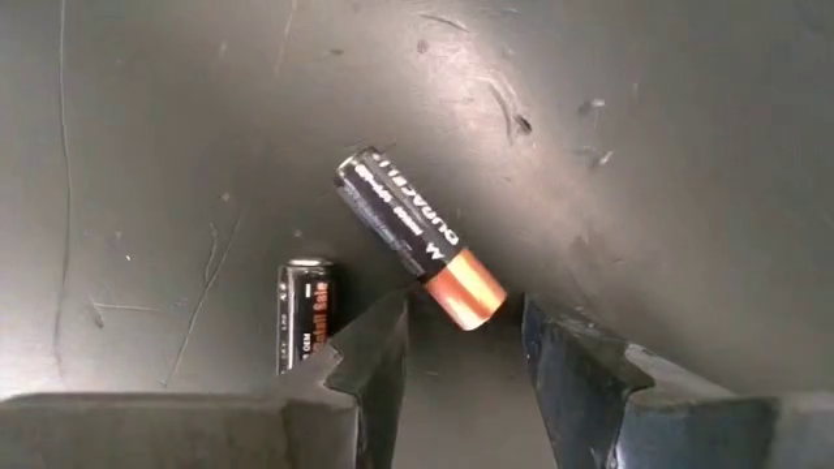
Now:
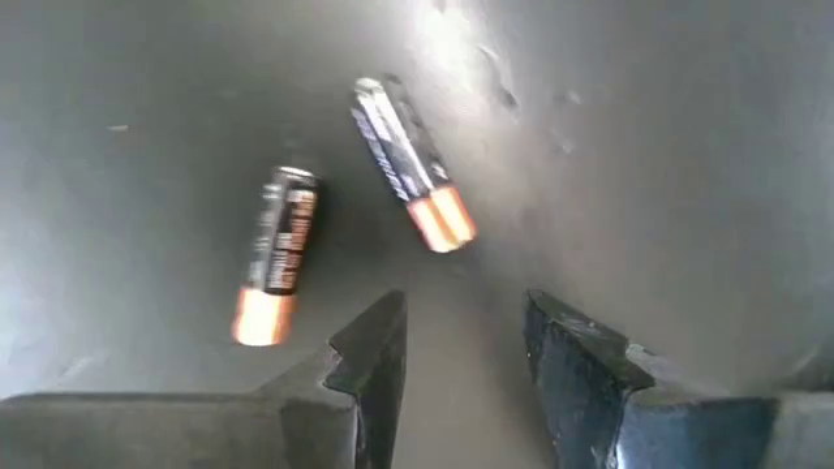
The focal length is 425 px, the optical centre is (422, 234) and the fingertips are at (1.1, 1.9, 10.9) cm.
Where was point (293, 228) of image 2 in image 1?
[314, 325]
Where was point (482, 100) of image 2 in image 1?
[496, 135]
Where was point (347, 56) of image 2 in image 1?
[338, 125]
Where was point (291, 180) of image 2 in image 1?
[299, 274]
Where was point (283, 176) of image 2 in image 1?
[292, 271]
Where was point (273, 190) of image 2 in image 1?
[285, 289]
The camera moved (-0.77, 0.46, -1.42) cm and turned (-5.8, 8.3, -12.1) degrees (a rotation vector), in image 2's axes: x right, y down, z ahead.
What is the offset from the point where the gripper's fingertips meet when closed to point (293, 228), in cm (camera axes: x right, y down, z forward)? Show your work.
Same point in image 1: (314, 325)
Lens distortion: small
Without the rotation = (314, 325) rotated by (5.8, -8.3, 12.1) degrees = (235, 253)
Shift in x = 235 - 293 = -58 px
Pixels from centre = 235 - 422 = -187 px
Depth = (focal length × move right - pixels from centre × move ahead) / shift = (425 × (-0.77) - (-187) × (-1.42)) / (-58) = (-327.25 - 265.54) / (-58) = -592.79 / (-58) = 10.2 cm
Right of the camera = (x - centre x) × depth / focal length = (293 - 422) × 10.2 / 425 = -3.1 cm
Down from the camera = (y - centre y) × depth / focal length = (228 - 234) × 10.2 / 425 = -0.1 cm
From the fingertips = (right, down, depth) - fingertips = (-3.1, -0.1, 10.2) - (1.1, 1.9, 10.9) = (-4.2, -2.0, -0.7) cm
Between the fingers? no
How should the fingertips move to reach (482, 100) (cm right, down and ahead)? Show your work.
Same point in image 1: (496, 135)
Lens distortion: small
Without the rotation = (496, 135) rotated by (5.8, -8.3, 12.1) degrees = (459, 103)
Shift in x = 459 - 482 = -23 px
Pixels from centre = 459 - 422 = 37 px
Depth = (focal length × move right - pixels from centre × move ahead) / shift = (425 × (-0.77) - 37 × (-1.42)) / (-23) = (-327.25 - (-52.54)) / (-23) = -274.71 / (-23) = 11.9 cm
Right of the camera = (x - centre x) × depth / focal length = (482 - 422) × 11.9 / 425 = 1.7 cm
Down from the camera = (y - centre y) × depth / focal length = (100 - 234) × 11.9 / 425 = -3.8 cm
From the fingertips = (right, down, depth) - fingertips = (1.7, -3.8, 11.9) - (1.1, 1.9, 10.9) = (0.6, -5.7, 1.0) cm
Between the fingers? no
